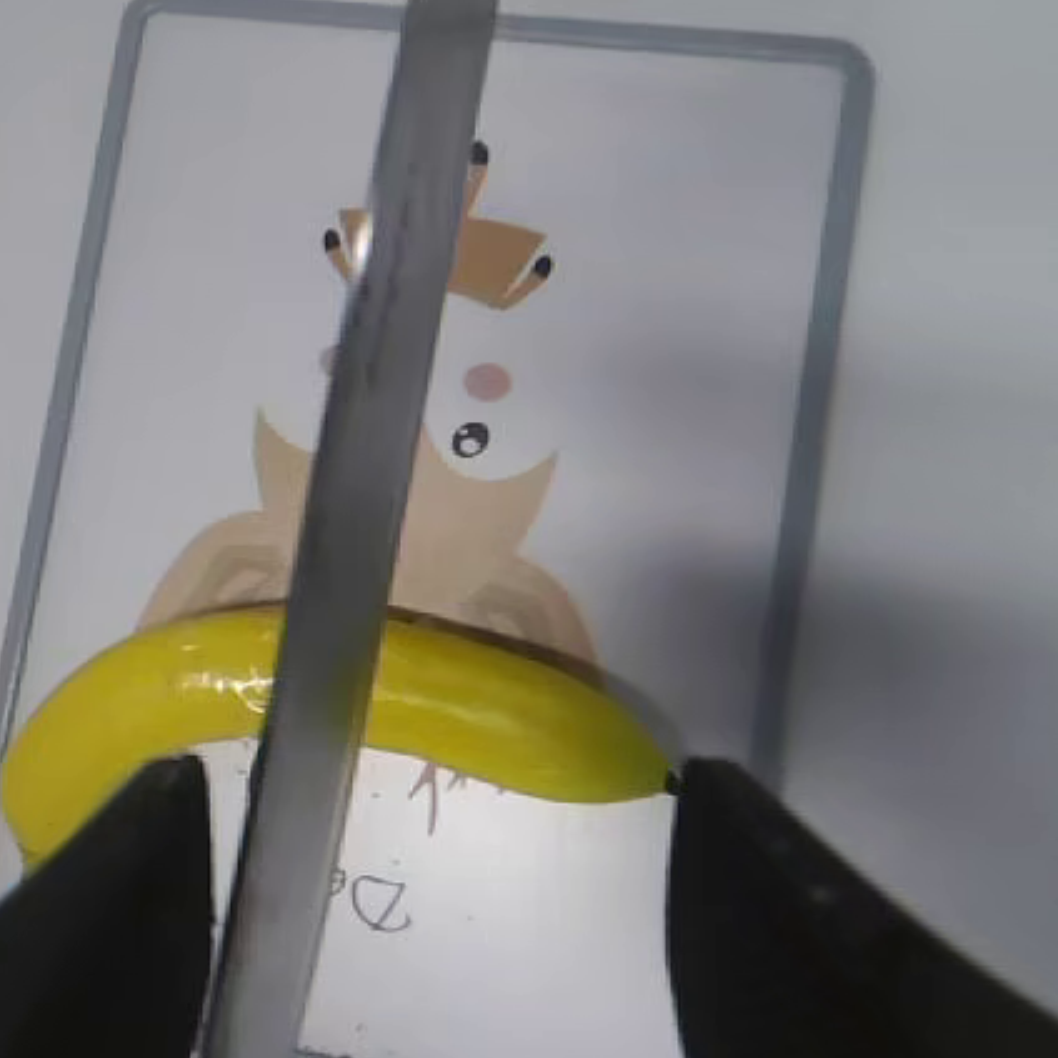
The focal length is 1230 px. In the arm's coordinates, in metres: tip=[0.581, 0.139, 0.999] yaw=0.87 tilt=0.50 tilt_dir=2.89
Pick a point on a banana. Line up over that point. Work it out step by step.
Banana: at (461, 701)
Going straight down, the gripper lands at: (599, 719)
Error right in the image ≈ -0.034 m
Error up in the image ≈ 0.004 m
Image right, in the arm's axes = (cos(yaw), sin(yaw)) = (cos(0.87), sin(0.87)) = (0.645, 0.764)
Image up, in the arm's axes = (-sin(yaw), cos(yaw)) = (-0.764, 0.645)
Move = error right * image right + error up * image up = -0.034 * (0.645, 0.764) + 0.004 * (-0.764, 0.645) = (-0.025, -0.023) m
Goal = tip + move = (0.581, 0.139) + (-0.025, -0.023) = (0.556, 0.116) m
Length of the move = sqrt((-0.025)^2 + (-0.023)^2) = 0.034 m
Lined up before the move (within 0.02 m)? 0.034 >= 0.02, so no
